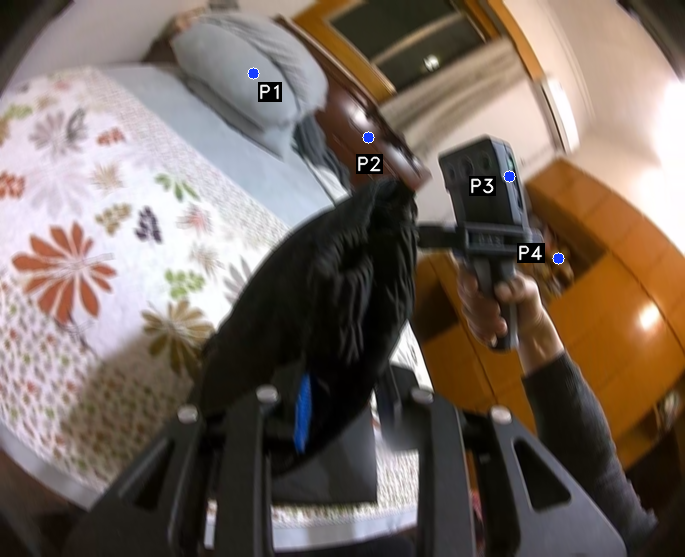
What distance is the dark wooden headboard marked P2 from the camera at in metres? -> 1.80
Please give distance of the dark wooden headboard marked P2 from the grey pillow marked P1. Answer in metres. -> 1.19
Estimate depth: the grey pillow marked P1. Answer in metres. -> 0.78
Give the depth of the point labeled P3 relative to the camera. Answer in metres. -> 0.19
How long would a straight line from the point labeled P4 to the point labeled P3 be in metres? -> 2.68
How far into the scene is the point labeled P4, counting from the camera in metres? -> 1.98
